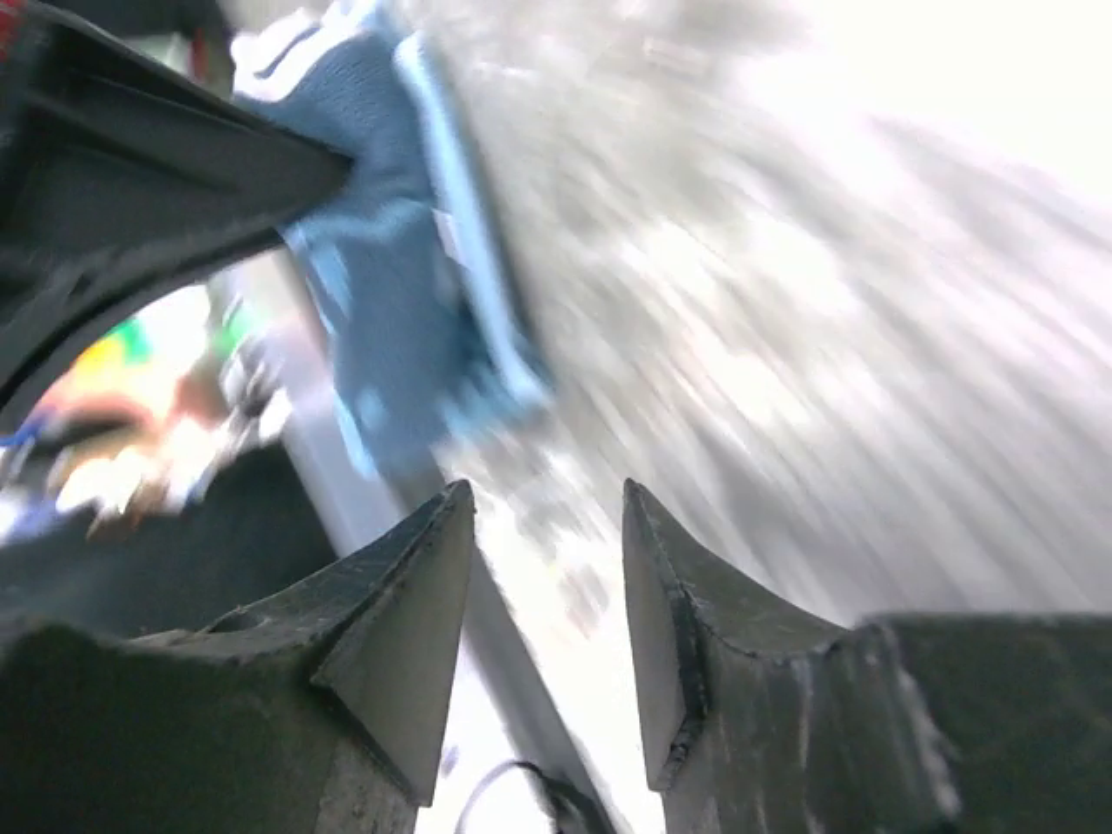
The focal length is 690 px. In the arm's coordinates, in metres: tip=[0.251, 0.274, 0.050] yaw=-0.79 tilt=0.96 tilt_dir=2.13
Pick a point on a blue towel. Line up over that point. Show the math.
Blue towel: pixel (419, 377)
Going straight down, the gripper lands at: (679, 429)
Error right in the image ≈ -0.066 m
Error up in the image ≈ -0.007 m (measured parallel to the ground, though from here the point appears above the landing spot)
Image right, in the arm's axes = (cos(yaw), sin(yaw)) = (cos(-0.79), sin(-0.79)) = (0.704, -0.710)
Image up, in the arm's axes = (-sin(yaw), cos(yaw)) = (0.710, 0.704)
Move = error right × image right + error up × image up = -0.066 × (0.704, -0.710) + (-0.007) × (0.710, 0.704) = (-0.051, 0.042) m
New position = tip + move = (0.251, 0.274) + (-0.051, 0.042) = (0.200, 0.316) m
Distance to move = √((-0.051)² + 0.042²) = 0.066 m
Already lined up (within 0.02 m)? 0.066 ≥ 0.02, so no
